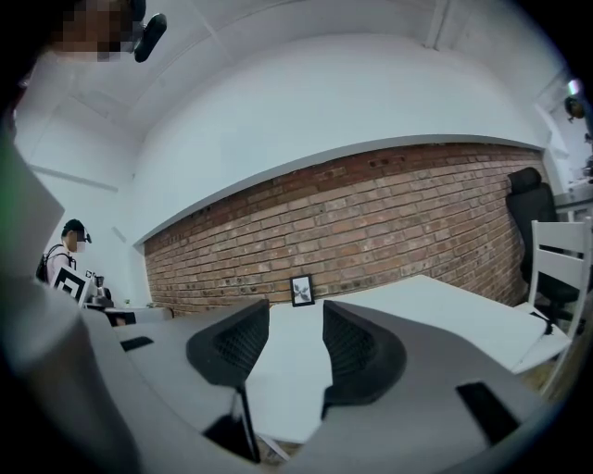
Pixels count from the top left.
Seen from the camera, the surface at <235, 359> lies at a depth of 2.2 inches.
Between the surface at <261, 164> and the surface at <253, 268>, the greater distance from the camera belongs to the surface at <253, 268>.
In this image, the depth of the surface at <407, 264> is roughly 22.7 inches.
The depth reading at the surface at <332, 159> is 27.5 inches.
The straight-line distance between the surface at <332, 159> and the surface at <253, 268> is 29.7 inches.
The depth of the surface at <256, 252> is 30.3 inches.
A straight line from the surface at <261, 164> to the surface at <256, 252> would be 18.6 inches long.
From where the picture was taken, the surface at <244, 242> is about 31.2 inches away.
